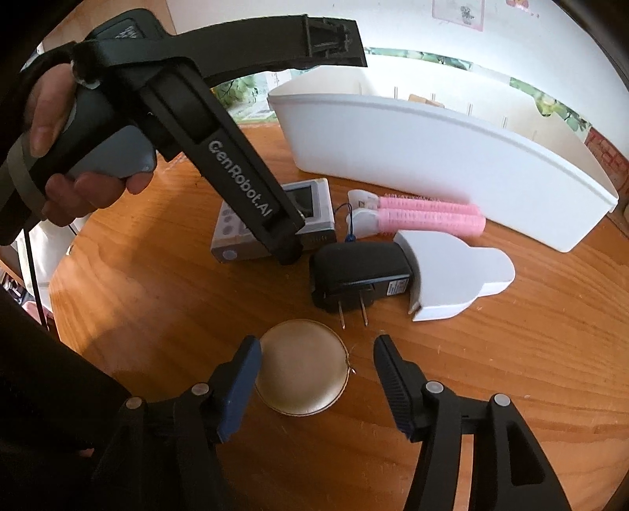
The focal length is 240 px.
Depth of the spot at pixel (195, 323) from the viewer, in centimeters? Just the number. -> 16.1
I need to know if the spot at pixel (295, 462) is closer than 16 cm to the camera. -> yes
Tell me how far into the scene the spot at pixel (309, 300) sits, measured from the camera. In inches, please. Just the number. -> 6.2
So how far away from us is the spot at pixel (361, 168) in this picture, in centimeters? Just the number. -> 18.9
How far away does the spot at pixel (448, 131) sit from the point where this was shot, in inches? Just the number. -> 4.7
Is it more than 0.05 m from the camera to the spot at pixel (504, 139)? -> yes
